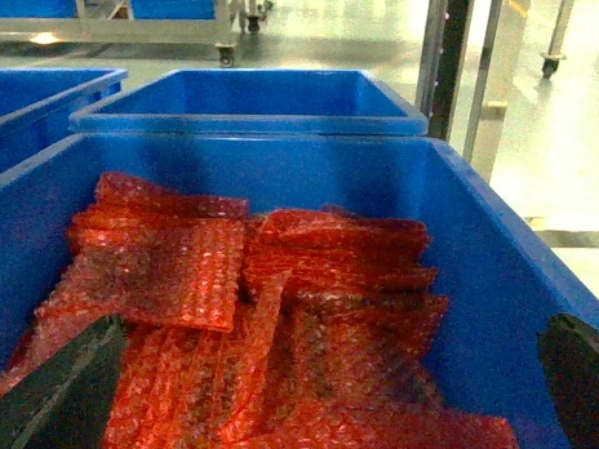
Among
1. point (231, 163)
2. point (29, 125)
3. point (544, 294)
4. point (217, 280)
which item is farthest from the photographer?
point (29, 125)

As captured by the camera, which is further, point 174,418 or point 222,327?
point 222,327

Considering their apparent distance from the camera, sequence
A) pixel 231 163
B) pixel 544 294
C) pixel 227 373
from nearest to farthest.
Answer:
pixel 544 294, pixel 227 373, pixel 231 163

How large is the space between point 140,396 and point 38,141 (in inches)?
17.60

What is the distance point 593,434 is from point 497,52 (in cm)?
70.7

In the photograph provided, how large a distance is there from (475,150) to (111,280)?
0.59 metres

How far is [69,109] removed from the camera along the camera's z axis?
687mm

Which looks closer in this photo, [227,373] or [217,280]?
[227,373]

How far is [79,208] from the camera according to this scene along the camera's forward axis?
450 millimetres

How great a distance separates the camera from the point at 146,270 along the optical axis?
379 mm

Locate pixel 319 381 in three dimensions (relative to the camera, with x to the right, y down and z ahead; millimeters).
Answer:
(12, 96, 319)

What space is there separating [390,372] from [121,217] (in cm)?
25.2

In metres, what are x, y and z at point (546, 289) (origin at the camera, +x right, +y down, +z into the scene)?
(0.114, 0.030, 0.243)

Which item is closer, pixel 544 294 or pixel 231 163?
pixel 544 294

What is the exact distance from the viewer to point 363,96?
0.85 meters

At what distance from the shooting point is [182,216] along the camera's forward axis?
45.2 cm

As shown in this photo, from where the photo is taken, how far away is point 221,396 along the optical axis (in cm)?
28.9

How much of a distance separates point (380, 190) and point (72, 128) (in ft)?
0.99

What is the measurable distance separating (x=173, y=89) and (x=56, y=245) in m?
0.49

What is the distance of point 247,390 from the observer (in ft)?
0.89

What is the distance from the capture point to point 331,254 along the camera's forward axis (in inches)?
16.01

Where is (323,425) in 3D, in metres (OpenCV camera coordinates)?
(0.011, 0.094, 0.244)

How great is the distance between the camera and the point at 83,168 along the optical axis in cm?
46.0
